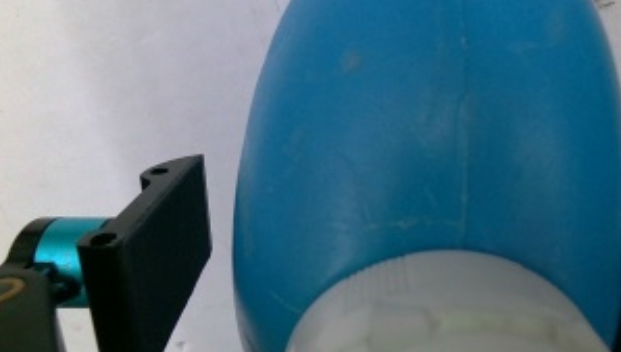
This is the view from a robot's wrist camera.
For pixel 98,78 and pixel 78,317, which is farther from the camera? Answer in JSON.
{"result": "pixel 78,317"}

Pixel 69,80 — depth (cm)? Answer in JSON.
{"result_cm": 22.4}

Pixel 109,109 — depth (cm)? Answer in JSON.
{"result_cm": 22.7}

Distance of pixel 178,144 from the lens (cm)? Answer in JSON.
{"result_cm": 22.9}

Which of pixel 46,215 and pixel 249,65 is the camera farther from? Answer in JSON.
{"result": "pixel 46,215"}

